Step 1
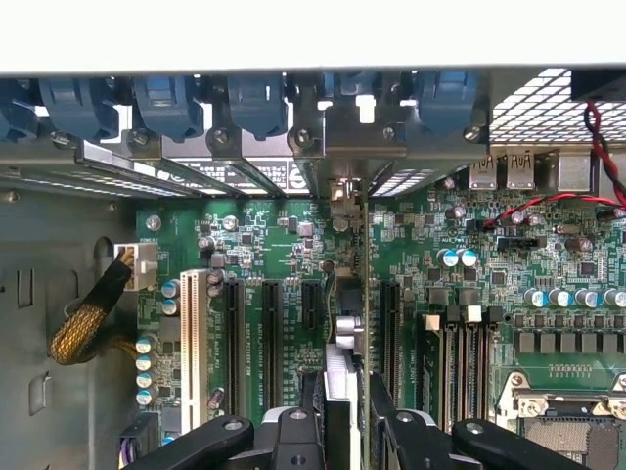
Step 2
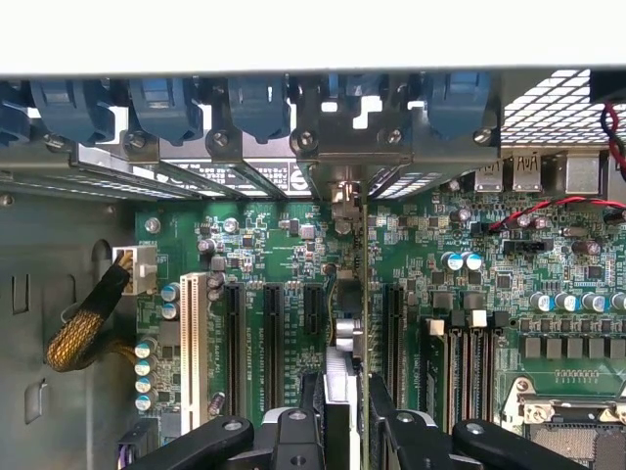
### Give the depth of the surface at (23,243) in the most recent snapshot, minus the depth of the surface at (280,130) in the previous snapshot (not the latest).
0.052 m.

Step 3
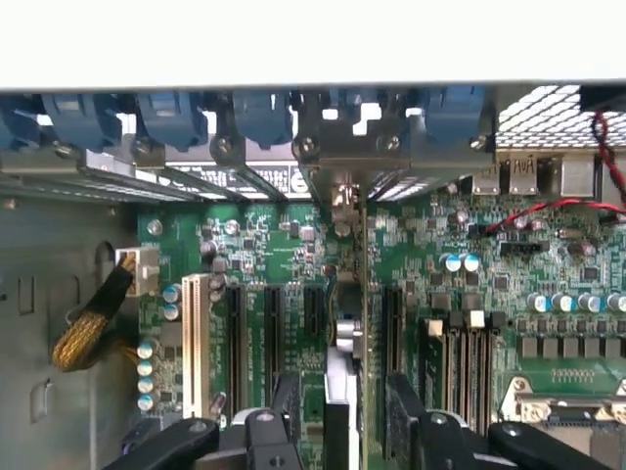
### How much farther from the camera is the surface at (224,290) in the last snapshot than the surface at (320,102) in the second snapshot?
0.112 m.

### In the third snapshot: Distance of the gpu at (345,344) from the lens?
0.143 m.

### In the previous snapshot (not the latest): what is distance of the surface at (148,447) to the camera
0.195 m.

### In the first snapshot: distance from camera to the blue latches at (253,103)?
0.081 m.

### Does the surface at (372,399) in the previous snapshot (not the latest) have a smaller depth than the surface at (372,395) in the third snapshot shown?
Yes.

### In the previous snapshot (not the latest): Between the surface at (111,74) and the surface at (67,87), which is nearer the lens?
The surface at (111,74).

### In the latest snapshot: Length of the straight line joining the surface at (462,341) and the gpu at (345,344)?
0.086 m.

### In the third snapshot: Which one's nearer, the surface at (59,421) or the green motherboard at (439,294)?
The surface at (59,421).

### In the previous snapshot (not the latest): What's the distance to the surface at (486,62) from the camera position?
0.048 m.

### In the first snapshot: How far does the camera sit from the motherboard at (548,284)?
0.200 m.

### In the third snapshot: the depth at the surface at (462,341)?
0.198 m.

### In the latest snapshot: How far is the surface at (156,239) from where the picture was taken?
0.206 m.

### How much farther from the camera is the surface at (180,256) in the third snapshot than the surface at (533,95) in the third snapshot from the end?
0.098 m.

